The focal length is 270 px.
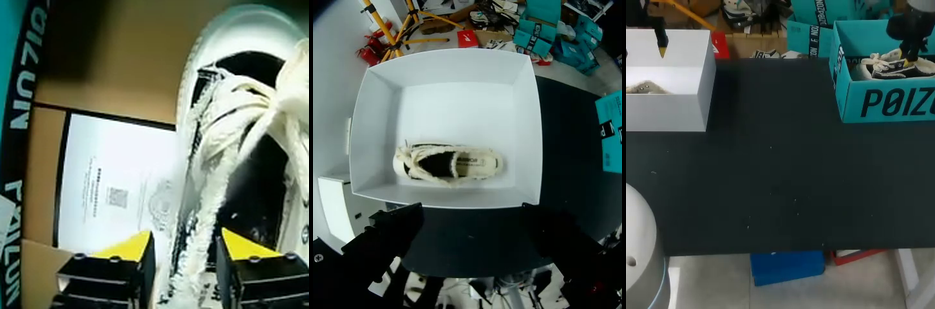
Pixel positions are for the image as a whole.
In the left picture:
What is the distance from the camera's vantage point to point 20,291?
0.217m

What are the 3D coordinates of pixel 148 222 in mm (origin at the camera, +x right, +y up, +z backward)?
(-5, -53, -209)

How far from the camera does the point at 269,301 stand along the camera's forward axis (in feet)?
0.231

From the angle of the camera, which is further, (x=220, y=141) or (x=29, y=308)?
(x=29, y=308)

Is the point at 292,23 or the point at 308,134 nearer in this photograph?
the point at 308,134

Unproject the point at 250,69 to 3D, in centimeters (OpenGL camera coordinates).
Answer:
(5.2, 4.6, -13.8)

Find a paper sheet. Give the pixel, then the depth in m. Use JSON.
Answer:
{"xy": [114, 183], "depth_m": 0.208}

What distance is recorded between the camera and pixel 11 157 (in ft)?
0.602

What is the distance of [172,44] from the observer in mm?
194

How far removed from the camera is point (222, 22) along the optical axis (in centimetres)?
14.8

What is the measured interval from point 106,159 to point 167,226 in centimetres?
6.9

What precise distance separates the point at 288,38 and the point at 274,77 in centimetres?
3.0

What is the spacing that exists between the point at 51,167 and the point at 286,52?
7.41 inches

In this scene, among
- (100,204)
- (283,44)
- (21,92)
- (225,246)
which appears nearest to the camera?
(225,246)

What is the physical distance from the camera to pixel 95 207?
0.211 metres

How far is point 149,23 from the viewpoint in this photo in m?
0.193

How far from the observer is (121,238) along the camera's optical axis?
0.694 ft

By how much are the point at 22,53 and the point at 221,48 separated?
0.451 ft
